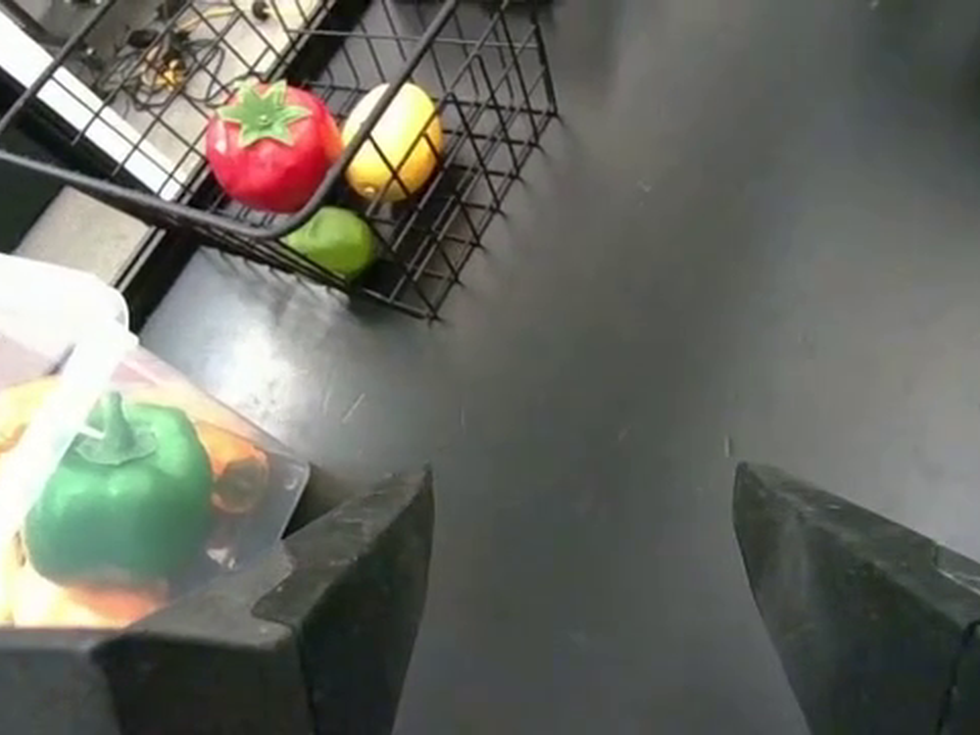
the green pepper forward offset from fingertips along the gripper's pointing direction:
127mm
the tomato at (272,141) forward offset from fingertips along the gripper's pointing direction:
267mm
the green pepper in-plane TCP correction:
Left by 172mm; down by 88mm
the tomato at (272,141) left or right of hand:
Left
